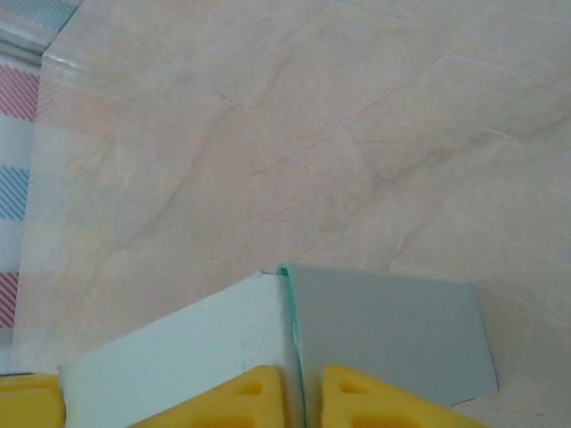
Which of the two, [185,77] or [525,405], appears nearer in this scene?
[525,405]

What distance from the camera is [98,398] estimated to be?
0.156 m

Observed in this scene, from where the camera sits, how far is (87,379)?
0.166 m

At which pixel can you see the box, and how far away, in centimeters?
(183, 358), 11.8 centimeters

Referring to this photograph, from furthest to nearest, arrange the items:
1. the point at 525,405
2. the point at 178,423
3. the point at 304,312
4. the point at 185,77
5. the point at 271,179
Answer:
the point at 185,77, the point at 271,179, the point at 525,405, the point at 304,312, the point at 178,423

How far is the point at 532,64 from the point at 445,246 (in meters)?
0.077

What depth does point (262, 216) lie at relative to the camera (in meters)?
0.259

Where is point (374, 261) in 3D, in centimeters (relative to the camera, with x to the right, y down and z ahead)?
(4.2, 2.2, 19.7)

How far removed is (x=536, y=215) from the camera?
150 millimetres

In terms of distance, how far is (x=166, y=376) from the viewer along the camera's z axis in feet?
0.404

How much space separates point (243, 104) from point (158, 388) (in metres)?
0.206

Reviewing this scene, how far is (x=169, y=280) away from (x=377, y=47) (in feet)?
0.728

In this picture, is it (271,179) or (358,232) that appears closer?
(358,232)

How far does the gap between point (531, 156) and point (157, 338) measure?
0.477 ft

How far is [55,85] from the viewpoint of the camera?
25.09 inches

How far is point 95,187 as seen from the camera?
1.525 ft

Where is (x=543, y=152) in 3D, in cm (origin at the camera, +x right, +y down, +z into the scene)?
(9.4, -2.2, 15.1)

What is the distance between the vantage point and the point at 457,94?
17.9 centimetres
